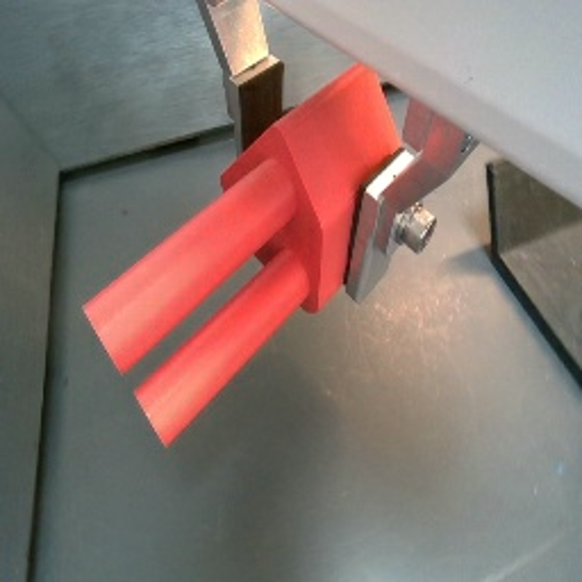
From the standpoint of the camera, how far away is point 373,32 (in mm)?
68

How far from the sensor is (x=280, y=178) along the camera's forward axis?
0.116 metres

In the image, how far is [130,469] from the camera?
15.8 cm

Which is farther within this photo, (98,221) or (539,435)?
(98,221)

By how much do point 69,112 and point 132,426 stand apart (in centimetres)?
17.9

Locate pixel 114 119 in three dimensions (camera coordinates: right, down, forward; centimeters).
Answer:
(-12.0, -9.3, 25.1)

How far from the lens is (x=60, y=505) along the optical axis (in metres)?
0.151

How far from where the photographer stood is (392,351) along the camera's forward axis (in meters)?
0.185

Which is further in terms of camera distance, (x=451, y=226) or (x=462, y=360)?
(x=451, y=226)

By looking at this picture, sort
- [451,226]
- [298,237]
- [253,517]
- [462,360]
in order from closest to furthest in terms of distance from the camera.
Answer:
[298,237]
[253,517]
[462,360]
[451,226]

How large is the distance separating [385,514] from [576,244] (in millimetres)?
171

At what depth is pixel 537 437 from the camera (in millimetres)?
162

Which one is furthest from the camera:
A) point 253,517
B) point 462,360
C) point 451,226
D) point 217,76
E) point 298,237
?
point 217,76

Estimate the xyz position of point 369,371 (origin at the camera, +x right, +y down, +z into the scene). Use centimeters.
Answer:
(4.3, 3.0, 17.9)

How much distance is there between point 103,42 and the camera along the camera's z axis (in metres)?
0.245

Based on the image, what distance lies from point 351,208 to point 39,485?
0.522ft

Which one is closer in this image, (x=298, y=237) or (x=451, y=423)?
(x=298, y=237)

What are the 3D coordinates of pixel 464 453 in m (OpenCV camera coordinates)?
(0.081, 0.054, 0.159)

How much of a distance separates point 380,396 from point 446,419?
3.1cm

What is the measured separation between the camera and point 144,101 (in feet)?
0.833

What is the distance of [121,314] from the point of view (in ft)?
0.315

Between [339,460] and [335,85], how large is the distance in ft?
0.380
